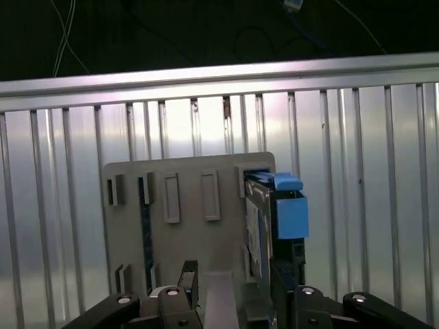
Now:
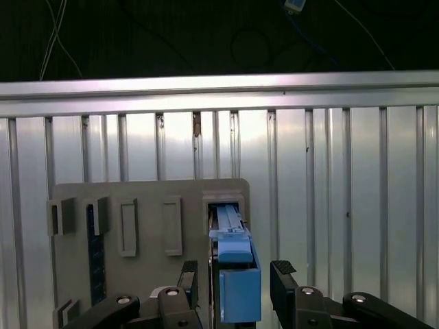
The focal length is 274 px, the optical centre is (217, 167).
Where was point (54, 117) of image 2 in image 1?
[102, 106]
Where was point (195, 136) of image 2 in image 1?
[225, 117]
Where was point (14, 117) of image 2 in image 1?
[67, 107]
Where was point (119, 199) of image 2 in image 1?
[163, 173]
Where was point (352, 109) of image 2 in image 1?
[360, 89]
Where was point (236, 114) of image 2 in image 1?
[260, 97]
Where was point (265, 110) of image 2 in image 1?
[286, 93]
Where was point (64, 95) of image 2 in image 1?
[110, 86]
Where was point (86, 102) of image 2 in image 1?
[129, 91]
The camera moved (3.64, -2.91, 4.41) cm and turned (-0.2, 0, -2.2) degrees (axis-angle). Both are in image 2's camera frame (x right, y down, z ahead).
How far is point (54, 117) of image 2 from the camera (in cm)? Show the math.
In image 1: (102, 106)
Lens distortion: small
Corrected for the turn = (102, 106) rotated by (0.2, 0, 2.2) degrees = (104, 101)
Disparity in x = 104 - 54 = 50 px
Pixels from centre = 104 - 217 = -113 px
Depth = (focal length * move right - pixels from centre * move ahead) / disparity = (274 * 3.64 - (-113) * 4.41) / 50 = (997.36 - (-498.33)) / 50 = 1495.69 / 50 = 29.9 cm
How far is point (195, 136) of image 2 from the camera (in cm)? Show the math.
In image 1: (225, 117)
Lens distortion: small
Corrected for the turn = (225, 117) rotated by (0.2, 0, 2.2) degrees = (227, 116)
Disparity in x = 227 - 195 = 32 px
Pixels from centre = 227 - 217 = 10 px
Depth = (focal length * move right - pixels from centre * move ahead) / disparity = (274 * 3.64 - 10 * 4.41) / 32 = (997.36 - 44.1) / 32 = 953.26 / 32 = 29.8 cm
